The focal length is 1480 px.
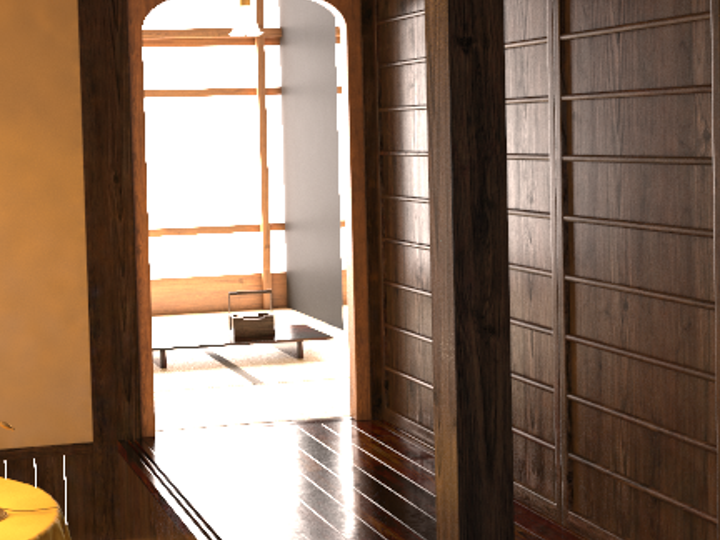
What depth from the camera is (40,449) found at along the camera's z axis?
6.26 meters

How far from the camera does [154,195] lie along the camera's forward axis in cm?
1480

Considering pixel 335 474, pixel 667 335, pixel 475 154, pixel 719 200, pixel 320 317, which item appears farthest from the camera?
pixel 320 317

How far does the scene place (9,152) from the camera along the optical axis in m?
6.11

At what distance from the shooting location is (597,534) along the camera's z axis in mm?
4706

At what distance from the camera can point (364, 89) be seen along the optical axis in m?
6.58

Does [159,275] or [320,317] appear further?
[159,275]

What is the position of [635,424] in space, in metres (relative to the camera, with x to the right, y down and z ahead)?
(0.80, 0.45, 4.44)

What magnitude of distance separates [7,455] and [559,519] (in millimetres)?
2484

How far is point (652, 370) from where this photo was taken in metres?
4.36

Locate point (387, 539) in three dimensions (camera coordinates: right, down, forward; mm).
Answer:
(84, 861, 4798)

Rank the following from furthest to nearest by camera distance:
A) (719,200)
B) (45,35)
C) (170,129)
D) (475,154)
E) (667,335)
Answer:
(170,129), (45,35), (667,335), (719,200), (475,154)

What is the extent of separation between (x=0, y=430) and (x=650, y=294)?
3079 mm

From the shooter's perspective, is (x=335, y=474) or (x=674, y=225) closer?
(x=674, y=225)

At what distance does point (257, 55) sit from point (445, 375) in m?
8.27

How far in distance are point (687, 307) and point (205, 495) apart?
203cm

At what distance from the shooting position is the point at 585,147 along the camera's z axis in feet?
15.3

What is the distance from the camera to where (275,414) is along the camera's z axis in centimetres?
689

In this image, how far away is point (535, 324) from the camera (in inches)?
200

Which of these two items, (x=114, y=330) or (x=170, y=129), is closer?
(x=114, y=330)

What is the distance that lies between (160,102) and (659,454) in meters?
11.0

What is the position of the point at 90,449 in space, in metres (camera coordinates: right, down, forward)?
(-1.16, 0.77, 6.33)

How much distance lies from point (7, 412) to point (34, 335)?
0.34 meters
